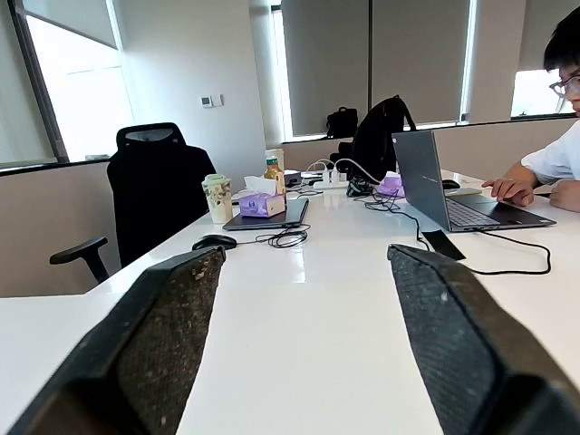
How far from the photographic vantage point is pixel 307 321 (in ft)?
1.251

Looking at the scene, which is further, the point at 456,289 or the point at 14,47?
the point at 14,47

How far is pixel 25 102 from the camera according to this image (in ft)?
4.345

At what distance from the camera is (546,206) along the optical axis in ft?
2.538

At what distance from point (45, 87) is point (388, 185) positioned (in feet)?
5.890

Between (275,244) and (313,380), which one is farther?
(275,244)

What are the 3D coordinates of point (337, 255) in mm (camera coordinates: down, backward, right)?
(41, -584, 81)

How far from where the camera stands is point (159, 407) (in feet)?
0.200

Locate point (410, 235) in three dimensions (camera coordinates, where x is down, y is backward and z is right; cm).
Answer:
(-0.2, -65.6, 26.3)

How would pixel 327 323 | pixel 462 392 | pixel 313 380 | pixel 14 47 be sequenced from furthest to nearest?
pixel 14 47 > pixel 327 323 > pixel 313 380 > pixel 462 392

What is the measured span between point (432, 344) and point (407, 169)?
0.836 m

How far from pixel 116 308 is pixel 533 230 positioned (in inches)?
31.49

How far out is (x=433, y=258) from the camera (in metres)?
0.076

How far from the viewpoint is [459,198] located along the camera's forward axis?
0.910 meters

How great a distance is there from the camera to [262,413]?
25.9cm

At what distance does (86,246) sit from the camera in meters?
1.066

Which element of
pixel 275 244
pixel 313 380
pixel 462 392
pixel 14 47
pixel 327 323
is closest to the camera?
pixel 462 392

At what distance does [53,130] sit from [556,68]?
2.081 meters

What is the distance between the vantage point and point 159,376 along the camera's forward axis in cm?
6.1

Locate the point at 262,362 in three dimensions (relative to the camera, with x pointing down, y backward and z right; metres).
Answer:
(0.146, -0.318, -0.043)

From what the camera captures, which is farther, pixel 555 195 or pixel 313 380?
pixel 555 195

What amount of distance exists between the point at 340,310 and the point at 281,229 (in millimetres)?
398

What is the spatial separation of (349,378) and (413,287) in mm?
248
